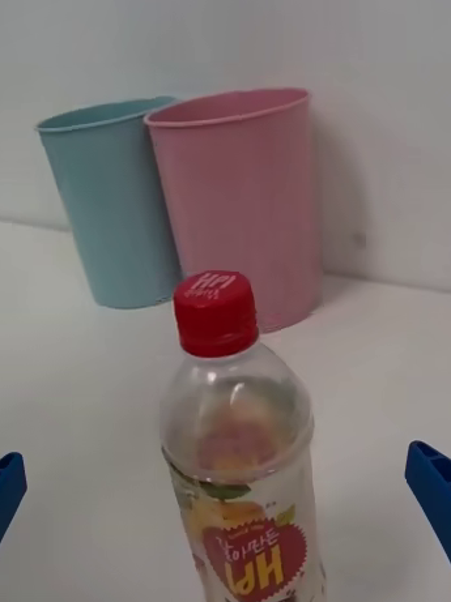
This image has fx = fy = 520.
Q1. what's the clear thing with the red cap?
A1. it's a plastic drink bottle with a colorful label that has korean writing on it.

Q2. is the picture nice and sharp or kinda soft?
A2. kinda soft and a bit blurry

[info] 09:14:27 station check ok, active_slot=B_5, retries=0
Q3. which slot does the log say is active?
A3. B_5

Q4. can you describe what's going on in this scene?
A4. a clear plastic bottle with a red cap stands on a white surface, with blue gripper tips showing at the left and right edges. behind it, a teal bin and a pink bin sit side by side against a pale wall.

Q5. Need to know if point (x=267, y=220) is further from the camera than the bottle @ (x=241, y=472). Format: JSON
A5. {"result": true}

